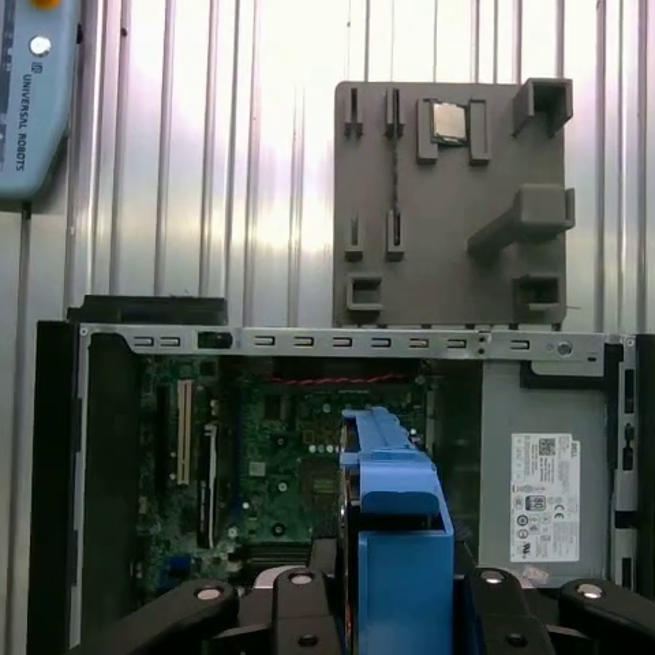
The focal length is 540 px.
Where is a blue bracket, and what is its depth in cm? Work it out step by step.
Position in the image: (404, 562)
Opposite edges: (357, 536), (450, 527)
Size in the image = sqrt((450 - 357)^2 + (536 - 527)^2) = 93 px
Physical size ≈ 2.1 cm
Distance = focal length * physical size / size in the image = 540 * 2.1 / 93 = 12.2 cm
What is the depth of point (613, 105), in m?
0.50
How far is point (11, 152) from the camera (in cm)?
44.4
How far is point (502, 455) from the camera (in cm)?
32.8
